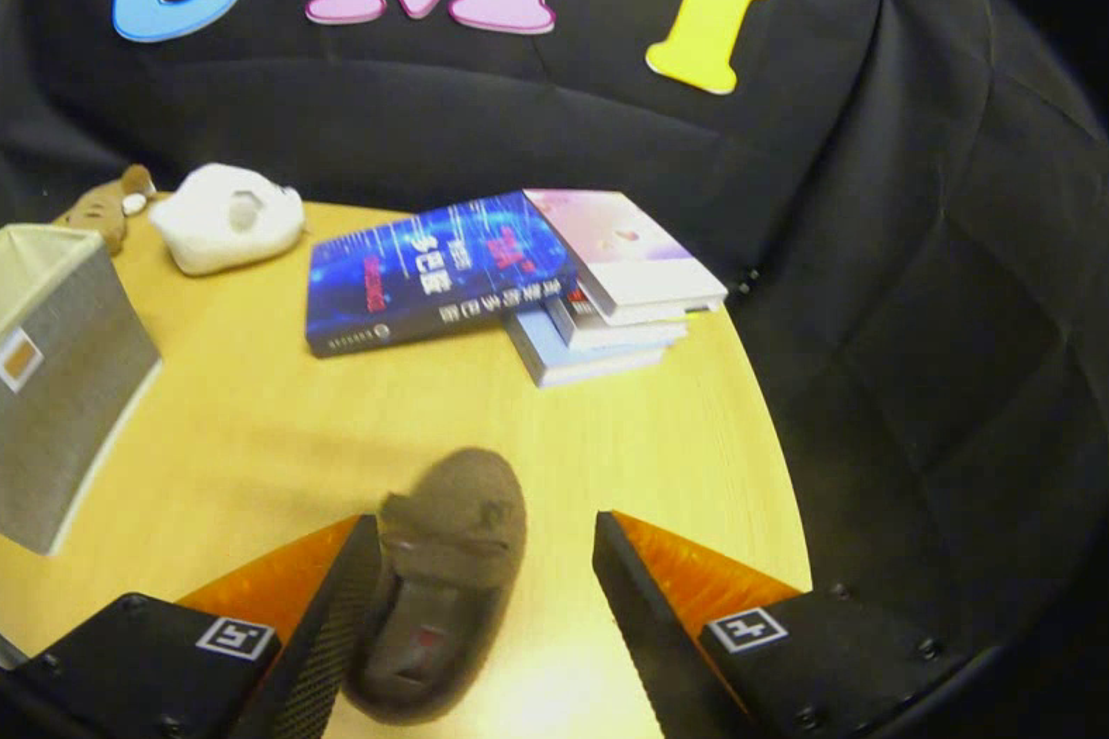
Prompt: Is the x-value of the blue book near (424,275) larger than that of the small plush toy near (111,201) in the image?
Response: Yes.

Prompt: Which way should I slide the crop box to centre the small plush toy near (111,201), right or left?
Response: Left.

